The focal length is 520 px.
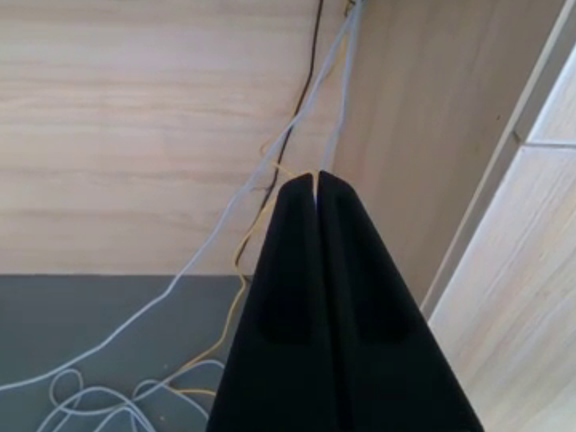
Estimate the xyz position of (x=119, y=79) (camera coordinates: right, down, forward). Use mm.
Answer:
(-257, -207, 807)

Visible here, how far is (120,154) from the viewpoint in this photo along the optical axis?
911mm

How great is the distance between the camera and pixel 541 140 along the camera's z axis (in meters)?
0.340

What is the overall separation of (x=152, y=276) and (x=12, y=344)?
0.966 feet

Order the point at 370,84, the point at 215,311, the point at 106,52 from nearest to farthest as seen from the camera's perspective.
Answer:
the point at 370,84 < the point at 106,52 < the point at 215,311

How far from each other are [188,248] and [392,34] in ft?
2.127

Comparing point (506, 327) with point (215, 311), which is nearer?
point (506, 327)

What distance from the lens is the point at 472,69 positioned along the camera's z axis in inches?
16.04

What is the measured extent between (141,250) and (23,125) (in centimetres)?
34.2

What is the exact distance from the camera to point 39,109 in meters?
0.840

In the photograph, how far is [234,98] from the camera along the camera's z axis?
0.838 m

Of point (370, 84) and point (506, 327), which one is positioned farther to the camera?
point (370, 84)

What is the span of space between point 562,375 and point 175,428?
0.649m

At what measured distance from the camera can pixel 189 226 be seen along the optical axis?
3.428 feet

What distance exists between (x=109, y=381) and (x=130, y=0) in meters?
0.671

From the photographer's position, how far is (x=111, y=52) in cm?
77.4

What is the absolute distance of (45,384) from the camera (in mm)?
984

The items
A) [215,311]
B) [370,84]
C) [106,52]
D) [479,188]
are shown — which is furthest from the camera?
[215,311]

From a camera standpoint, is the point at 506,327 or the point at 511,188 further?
the point at 506,327

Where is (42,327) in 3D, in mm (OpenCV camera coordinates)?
(-487, 221, 1051)

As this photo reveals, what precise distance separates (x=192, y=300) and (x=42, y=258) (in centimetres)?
32.0

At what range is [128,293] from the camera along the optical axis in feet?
3.644

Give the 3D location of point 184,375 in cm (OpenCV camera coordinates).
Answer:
(-19.6, 30.2, 101.0)
